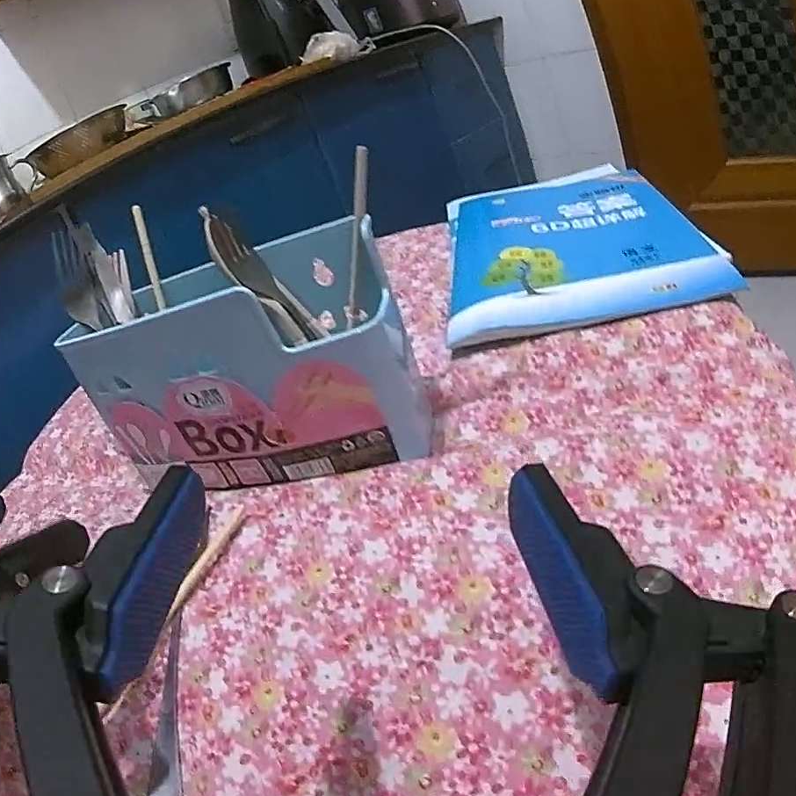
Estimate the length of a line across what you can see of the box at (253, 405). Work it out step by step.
Actual size ≈ 12.9 cm
Edges: (206, 264), (279, 482)
Size in pixels = √((279 - 206)² + (482 - 264)²) = 230 px
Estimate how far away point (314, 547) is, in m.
0.231
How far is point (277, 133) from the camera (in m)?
0.874
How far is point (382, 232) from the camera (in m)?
1.072
